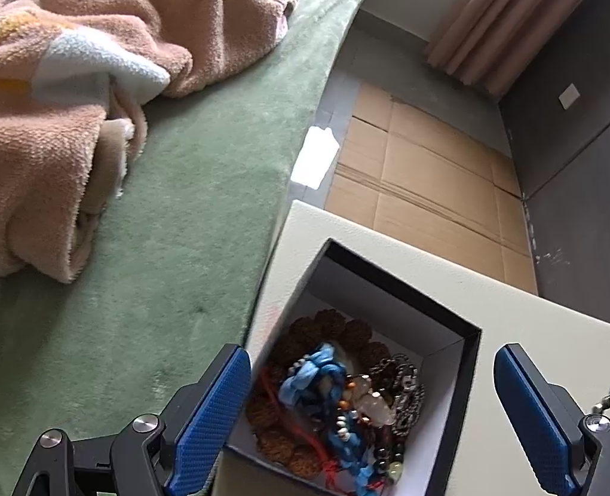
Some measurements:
What depth does the camera see the surface at (x=302, y=263) at, in centimetres? Tell me briefly.
Somewhere near 24.8cm.
From the camera, how far is the surface at (x=307, y=232), in centimetres? Tell me briefly.
Roughly 26.2cm from the viewpoint.
What's the z-distance of the surface at (x=70, y=183) from the camera, in centimetres? Tell me briefly.
Depth: 16.4cm.
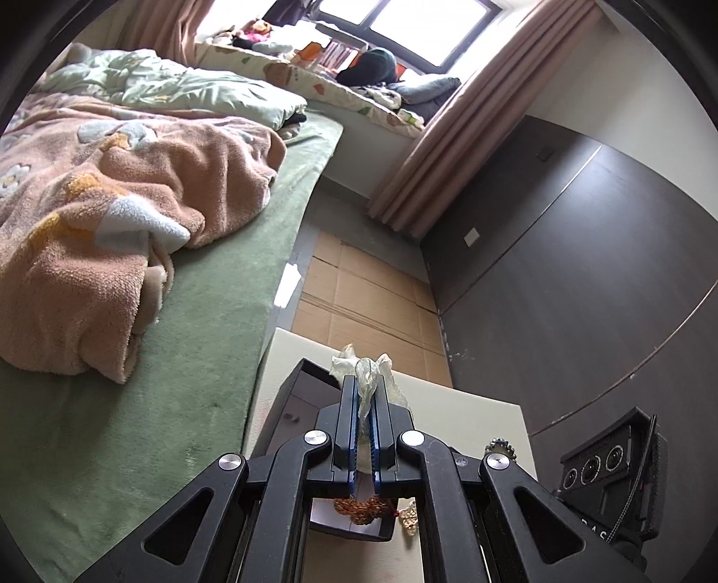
What depth does the camera see the surface at (x=431, y=122) at, in centimetres? Tell me briefly.
Somewhere near 120.7cm.
From the camera, how far is the surface at (x=255, y=319), in centimetres? Tell me briefly.
Roughly 27.8cm from the viewpoint.
What's the z-distance of the surface at (x=441, y=429) from the camera, in centimetres? Tell me briefly.
Depth: 31.2cm.
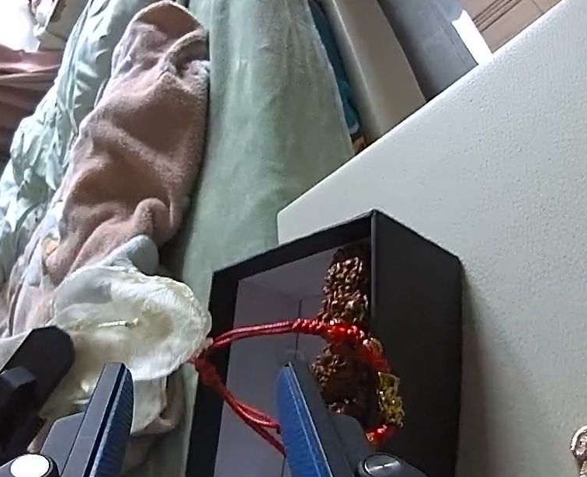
What depth does the camera see the surface at (x=213, y=207) at, in centimetres? Tell me briefly.
Somewhere near 39.4cm.
From the camera, how far is the surface at (x=566, y=412), in centimetres? Tell me briefly.
Roughly 14.0cm from the viewpoint.
What's the z-distance of the surface at (x=13, y=394) from the camera, in centimetres? Tell me briefly.
Depth: 12.3cm.
